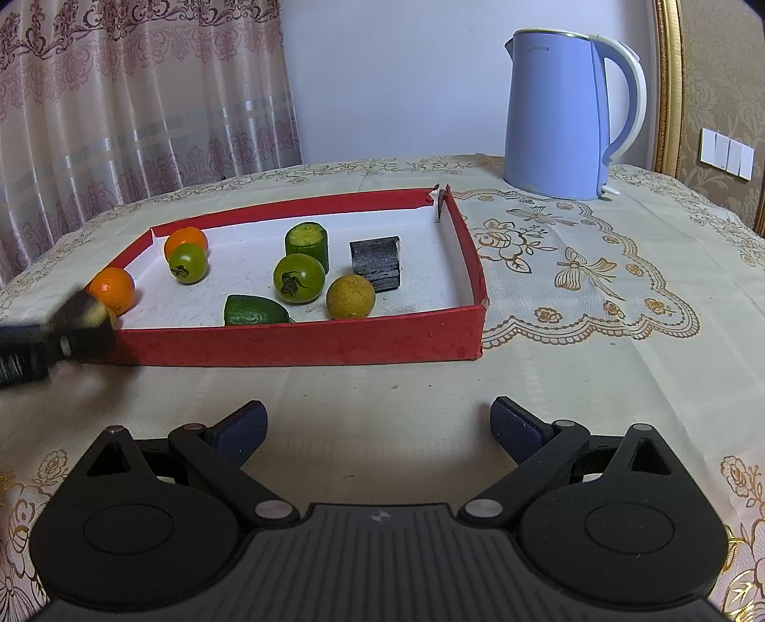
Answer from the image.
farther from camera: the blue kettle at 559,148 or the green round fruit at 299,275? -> The blue kettle
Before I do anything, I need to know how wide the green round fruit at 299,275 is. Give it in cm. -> 3.4 cm
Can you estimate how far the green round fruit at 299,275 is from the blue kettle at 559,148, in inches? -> 14.4 in
